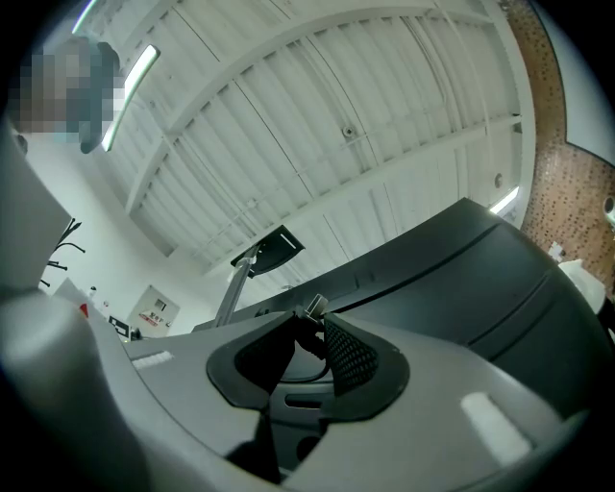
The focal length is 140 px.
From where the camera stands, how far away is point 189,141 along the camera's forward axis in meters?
1.024

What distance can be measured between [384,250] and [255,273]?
0.447 metres

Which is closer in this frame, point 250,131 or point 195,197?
point 250,131

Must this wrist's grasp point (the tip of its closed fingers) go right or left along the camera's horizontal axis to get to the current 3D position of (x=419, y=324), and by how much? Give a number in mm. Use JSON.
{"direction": "right", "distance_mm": 138}

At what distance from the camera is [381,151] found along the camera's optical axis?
1179 mm

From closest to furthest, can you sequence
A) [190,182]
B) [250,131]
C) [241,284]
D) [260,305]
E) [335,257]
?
[241,284], [260,305], [250,131], [190,182], [335,257]

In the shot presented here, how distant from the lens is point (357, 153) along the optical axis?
47.25 inches

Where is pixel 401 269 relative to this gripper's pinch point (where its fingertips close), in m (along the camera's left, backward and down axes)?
(-0.154, -0.103, -0.011)

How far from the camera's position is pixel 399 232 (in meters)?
1.732

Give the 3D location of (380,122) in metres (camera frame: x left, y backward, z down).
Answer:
(-0.641, -1.020, -1.107)

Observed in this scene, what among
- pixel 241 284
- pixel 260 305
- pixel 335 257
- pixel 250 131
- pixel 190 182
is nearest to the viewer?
pixel 241 284

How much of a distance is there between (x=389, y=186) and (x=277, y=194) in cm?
119.9

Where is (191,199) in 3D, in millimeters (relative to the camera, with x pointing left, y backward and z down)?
(1384, -1384, -516)

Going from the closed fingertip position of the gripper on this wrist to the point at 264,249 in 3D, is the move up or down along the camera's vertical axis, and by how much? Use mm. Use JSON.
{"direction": "up", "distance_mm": 34}

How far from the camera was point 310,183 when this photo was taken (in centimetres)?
137.0

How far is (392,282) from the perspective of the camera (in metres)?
0.202

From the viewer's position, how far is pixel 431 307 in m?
0.138

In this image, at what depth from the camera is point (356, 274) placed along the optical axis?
0.883 feet

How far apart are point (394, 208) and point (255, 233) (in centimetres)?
168.5

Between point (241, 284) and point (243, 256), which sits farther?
point (243, 256)

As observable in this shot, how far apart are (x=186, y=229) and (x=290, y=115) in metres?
1.844

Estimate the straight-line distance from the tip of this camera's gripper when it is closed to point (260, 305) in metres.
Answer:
0.361

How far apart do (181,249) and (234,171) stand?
1.472 m

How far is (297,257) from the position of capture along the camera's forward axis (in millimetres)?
1920

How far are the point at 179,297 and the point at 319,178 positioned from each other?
219.6 cm

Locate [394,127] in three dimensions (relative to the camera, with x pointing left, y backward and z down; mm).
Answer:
(-796, -1031, -1094)
